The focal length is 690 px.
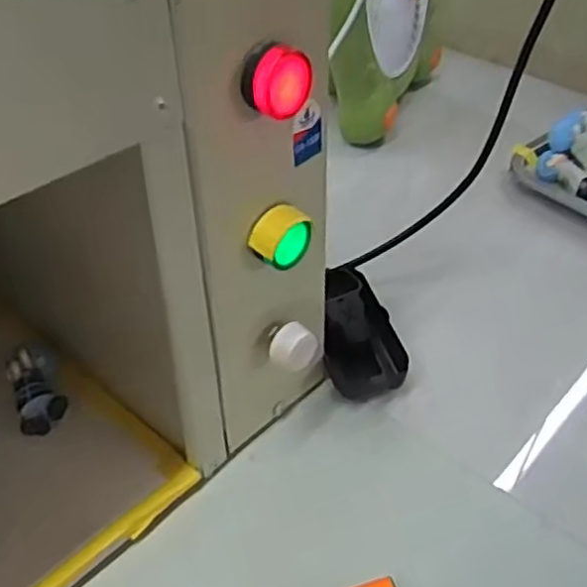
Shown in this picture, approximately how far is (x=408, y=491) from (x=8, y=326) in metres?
0.282

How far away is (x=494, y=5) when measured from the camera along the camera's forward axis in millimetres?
768

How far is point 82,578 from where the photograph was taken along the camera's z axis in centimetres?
35.6

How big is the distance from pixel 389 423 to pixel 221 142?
8.70 inches

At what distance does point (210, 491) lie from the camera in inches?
15.45

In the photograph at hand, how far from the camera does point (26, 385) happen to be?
1.364 feet

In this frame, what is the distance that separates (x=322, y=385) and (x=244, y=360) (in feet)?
0.278

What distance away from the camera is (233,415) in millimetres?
396

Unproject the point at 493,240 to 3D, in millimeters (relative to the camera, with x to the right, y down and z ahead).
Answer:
(168, -43, 573)

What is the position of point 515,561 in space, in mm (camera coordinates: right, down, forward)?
(123, 149, 365)

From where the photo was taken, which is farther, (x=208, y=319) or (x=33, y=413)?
(x=33, y=413)

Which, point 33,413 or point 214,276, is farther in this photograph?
point 33,413

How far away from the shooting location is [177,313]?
32.4 centimetres

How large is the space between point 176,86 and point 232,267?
9.6 centimetres

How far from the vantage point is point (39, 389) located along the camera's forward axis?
422 mm

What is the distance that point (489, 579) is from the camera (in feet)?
1.179

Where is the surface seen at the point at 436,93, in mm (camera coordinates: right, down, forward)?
(159, -216, 768)

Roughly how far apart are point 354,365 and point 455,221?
20.7cm

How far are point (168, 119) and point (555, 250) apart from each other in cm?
37.6

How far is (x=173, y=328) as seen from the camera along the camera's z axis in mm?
327
